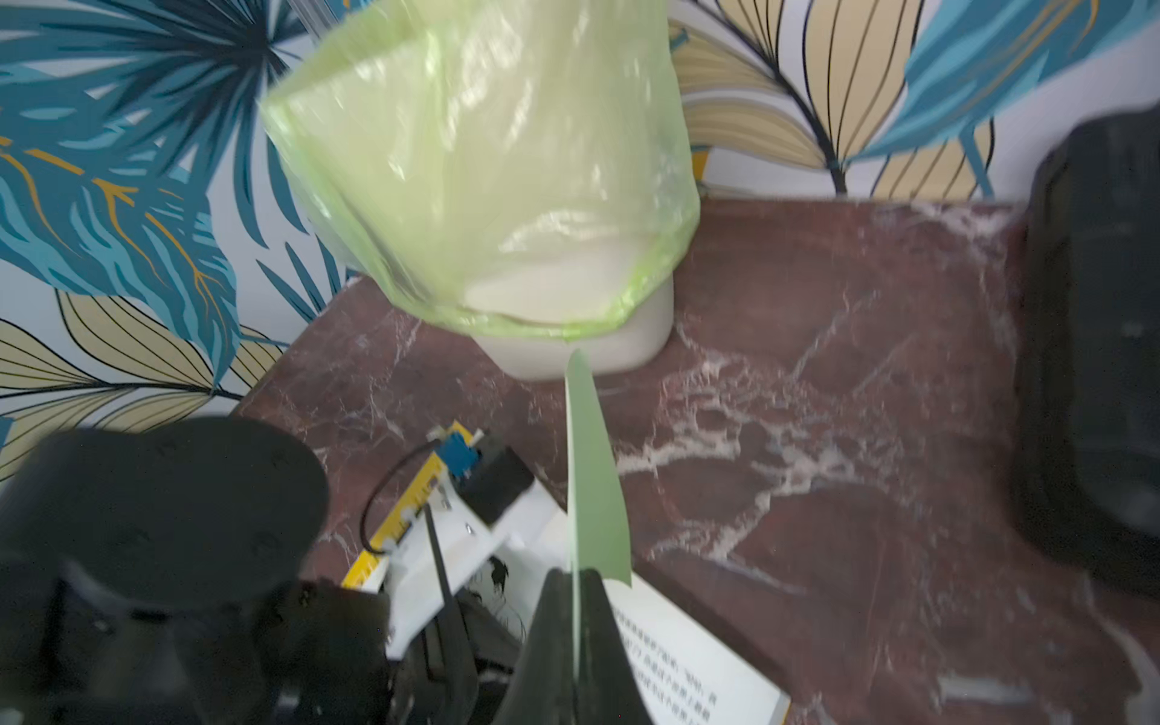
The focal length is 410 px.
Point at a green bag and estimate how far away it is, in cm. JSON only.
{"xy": [477, 129], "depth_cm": 17.9}
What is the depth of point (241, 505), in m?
0.120
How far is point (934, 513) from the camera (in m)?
0.240
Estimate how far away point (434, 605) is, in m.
0.181
